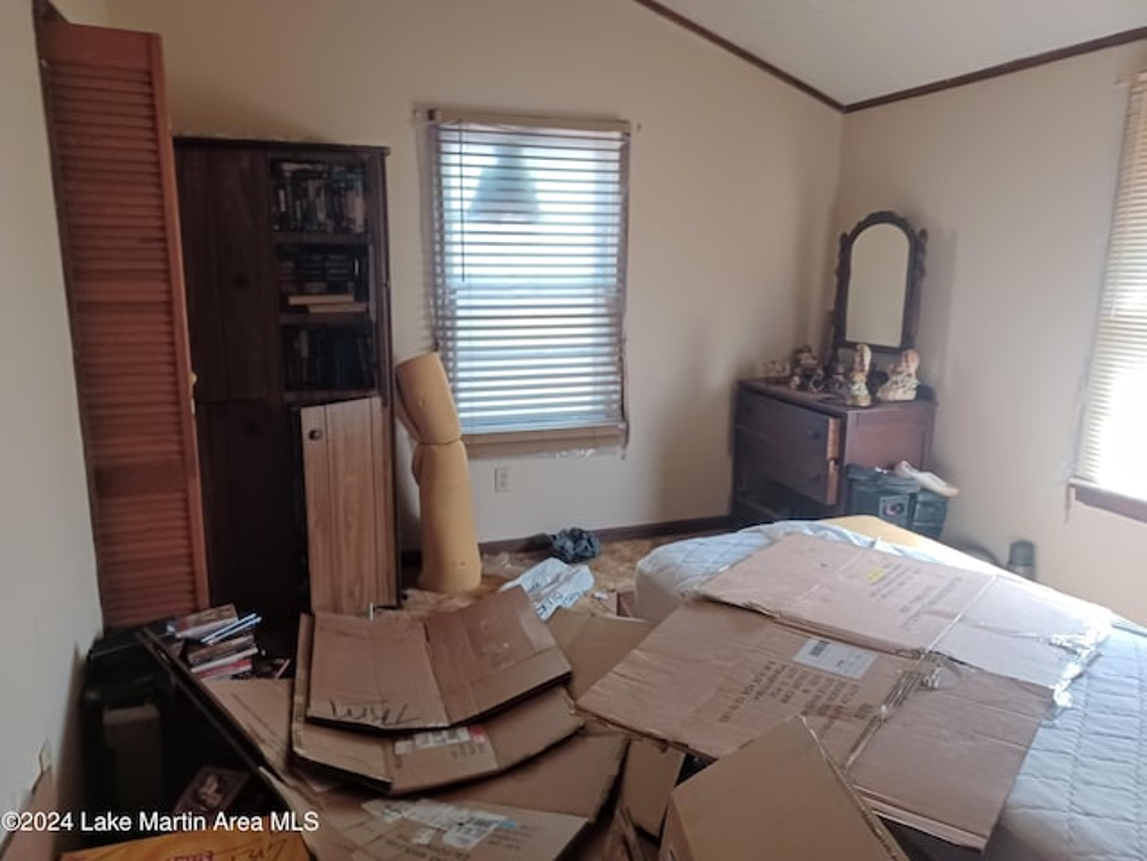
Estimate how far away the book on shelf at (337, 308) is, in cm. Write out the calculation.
Edges: (307, 308), (367, 307)
True size ~ 22.6 cm
Apparent size = sqrt((367 - 307)**2 + (308 - 307)**2) = 60 px
Focal length ~ 800 px
Depth = focal length * true size / apparent size = 800 * 22.6 / 60 = 301.3 cm
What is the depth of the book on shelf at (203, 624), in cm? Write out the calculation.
Edges: (171, 633), (237, 612)
True size ~ 17.9 cm
Apparent size = sqrt((237 - 171)**2 + (633 - 612)**2) = 69 px
Depth = focal length * true size / apparent size = 800 * 17.9 / 69 = 207.5 cm
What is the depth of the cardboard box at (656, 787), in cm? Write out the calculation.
Edges: (669, 746), (641, 830)
True size ~ 13.7 cm
Apparent size = sqrt((669 - 641)**2 + (830 - 746)**2) = 89 px
Depth = focal length * true size / apparent size = 800 * 13.7 / 89 = 123.1 cm
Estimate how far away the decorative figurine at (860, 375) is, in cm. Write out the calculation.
Edges: (859, 344), (859, 406)
True size ~ 26.7 cm
Apparent size = 406 - 344 = 62 px
Depth = focal length * true size / apparent size = 800 * 26.7 / 62 = 344.5 cm
